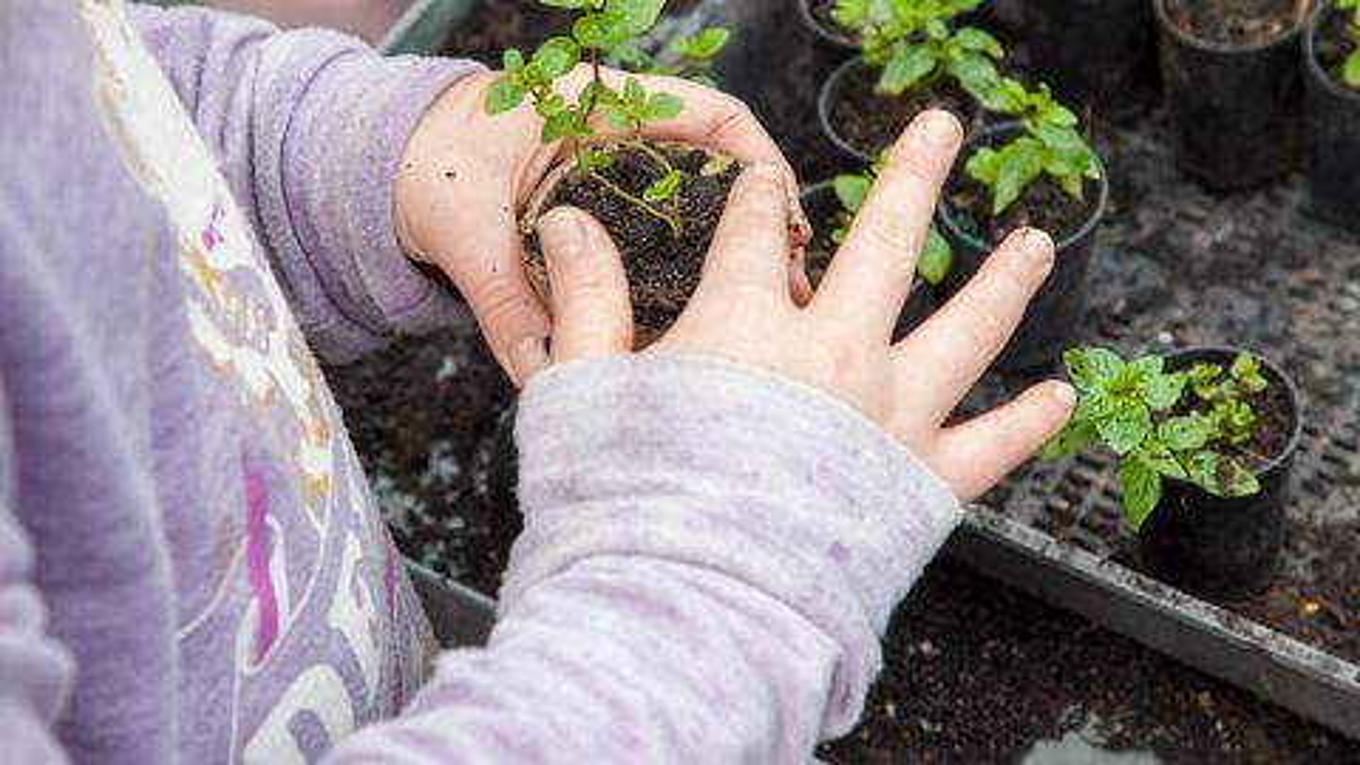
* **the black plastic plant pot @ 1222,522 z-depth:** 71.4 centimetres
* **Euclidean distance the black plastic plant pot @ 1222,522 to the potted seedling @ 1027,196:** 15.7 centimetres
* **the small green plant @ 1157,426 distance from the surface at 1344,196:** 16.6 centimetres
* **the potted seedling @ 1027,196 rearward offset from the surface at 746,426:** 33.0 centimetres
